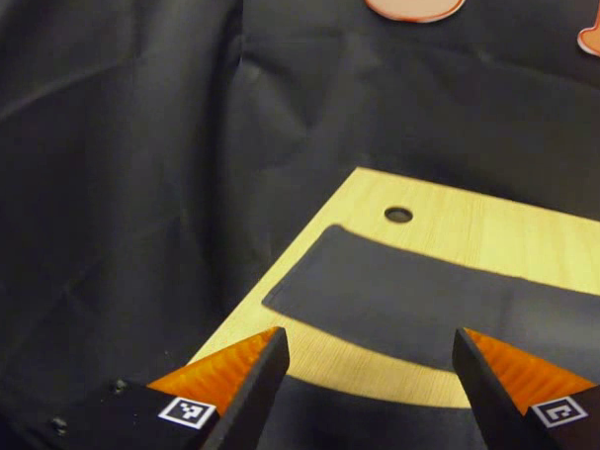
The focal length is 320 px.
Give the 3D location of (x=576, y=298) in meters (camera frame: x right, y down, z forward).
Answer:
(0.398, 0.140, 0.325)

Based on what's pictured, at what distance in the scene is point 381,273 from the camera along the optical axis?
446 millimetres

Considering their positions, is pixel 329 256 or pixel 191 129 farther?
pixel 191 129

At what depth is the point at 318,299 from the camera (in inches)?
16.48

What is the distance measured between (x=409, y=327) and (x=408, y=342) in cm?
2.4

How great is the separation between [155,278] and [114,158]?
364 millimetres

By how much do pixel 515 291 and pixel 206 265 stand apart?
803 mm

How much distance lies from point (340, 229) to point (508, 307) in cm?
30.4

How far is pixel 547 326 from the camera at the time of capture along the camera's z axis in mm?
304

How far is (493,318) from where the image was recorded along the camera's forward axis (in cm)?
34.1

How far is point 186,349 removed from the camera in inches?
36.92

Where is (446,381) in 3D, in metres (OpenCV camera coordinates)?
(0.154, 0.210, 0.294)

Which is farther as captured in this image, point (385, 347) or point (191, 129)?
point (191, 129)

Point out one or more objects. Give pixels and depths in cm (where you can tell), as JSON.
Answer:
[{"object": "jeans", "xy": [488, 312], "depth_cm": 35.3}, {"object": "table", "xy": [528, 237]}]

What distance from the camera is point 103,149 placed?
1.790 feet

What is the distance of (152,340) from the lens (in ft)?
2.66

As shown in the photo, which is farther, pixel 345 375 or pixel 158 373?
pixel 158 373

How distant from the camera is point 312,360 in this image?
13.56 inches
